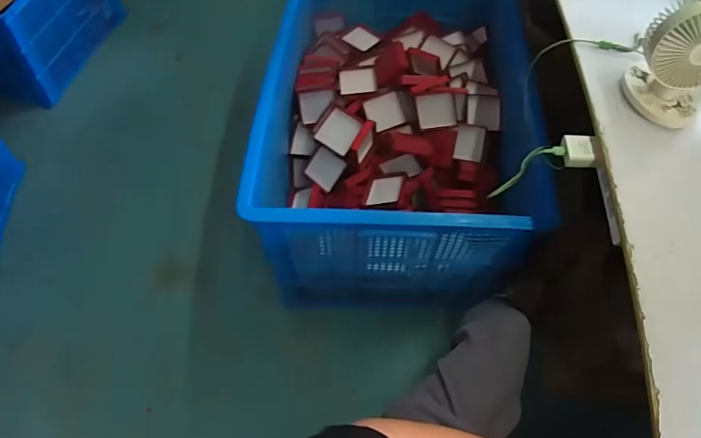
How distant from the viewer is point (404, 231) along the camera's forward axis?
2.919 feet

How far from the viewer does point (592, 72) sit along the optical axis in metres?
0.661

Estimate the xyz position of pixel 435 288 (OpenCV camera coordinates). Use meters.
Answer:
(0.198, 0.161, 1.095)

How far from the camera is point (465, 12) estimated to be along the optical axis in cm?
129.1

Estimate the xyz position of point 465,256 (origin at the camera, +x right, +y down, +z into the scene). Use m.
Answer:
(0.236, 0.077, 0.964)

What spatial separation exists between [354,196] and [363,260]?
0.559 ft

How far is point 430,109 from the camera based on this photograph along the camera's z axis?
1117 mm

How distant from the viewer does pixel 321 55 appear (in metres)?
1.215

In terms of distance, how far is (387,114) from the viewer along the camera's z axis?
1.156 meters

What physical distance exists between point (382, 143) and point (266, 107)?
32.5 cm

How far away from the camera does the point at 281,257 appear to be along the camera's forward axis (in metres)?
1.001

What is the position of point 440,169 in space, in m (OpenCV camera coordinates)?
(0.216, -0.122, 1.145)

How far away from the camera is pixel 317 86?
117.3 cm

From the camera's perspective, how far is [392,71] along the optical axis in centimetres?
114.6
